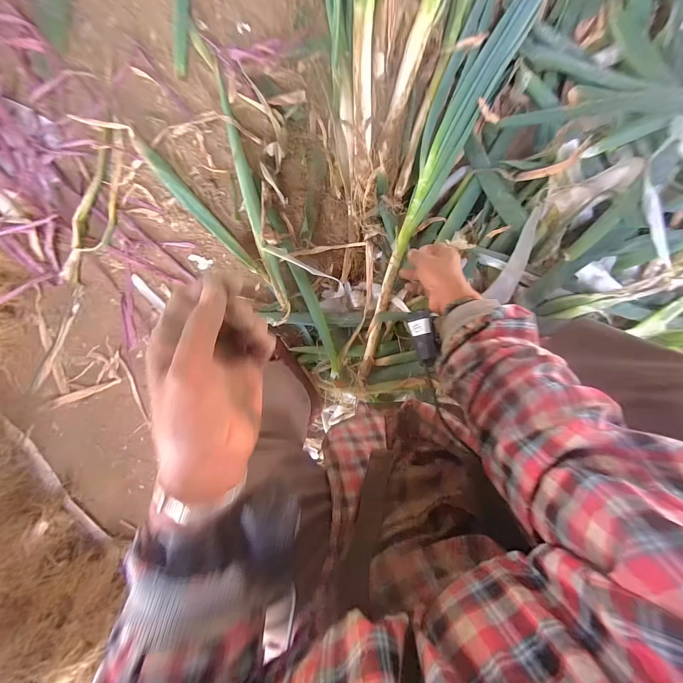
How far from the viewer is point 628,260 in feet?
1.720

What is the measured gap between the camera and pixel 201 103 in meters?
0.565

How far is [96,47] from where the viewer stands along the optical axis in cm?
55.2

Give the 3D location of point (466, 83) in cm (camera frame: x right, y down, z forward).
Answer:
(22.7, -46.9, 53.9)

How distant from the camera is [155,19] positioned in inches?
21.71

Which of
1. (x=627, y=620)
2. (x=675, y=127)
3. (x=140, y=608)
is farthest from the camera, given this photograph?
(x=675, y=127)

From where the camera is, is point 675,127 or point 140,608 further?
point 675,127

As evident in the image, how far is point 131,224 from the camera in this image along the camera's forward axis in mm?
607

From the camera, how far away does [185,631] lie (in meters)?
0.187

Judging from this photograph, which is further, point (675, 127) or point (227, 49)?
point (227, 49)

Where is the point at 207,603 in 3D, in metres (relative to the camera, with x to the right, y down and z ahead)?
(-0.086, 0.168, 0.191)

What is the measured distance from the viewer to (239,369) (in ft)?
0.761

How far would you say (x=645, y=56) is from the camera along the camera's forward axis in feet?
1.735

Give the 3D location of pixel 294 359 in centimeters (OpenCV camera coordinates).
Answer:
(-10.0, 3.8, 63.5)

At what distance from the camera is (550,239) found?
51.1 centimetres

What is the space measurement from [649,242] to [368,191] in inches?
18.87

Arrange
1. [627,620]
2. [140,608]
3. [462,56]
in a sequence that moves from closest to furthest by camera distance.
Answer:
[627,620]
[140,608]
[462,56]

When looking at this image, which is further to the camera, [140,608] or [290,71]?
[290,71]

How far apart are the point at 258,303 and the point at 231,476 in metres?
0.484

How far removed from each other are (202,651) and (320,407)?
1.505 ft

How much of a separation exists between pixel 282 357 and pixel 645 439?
1.746ft

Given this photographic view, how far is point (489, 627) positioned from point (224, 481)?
0.180m

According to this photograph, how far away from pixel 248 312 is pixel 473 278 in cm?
47.3
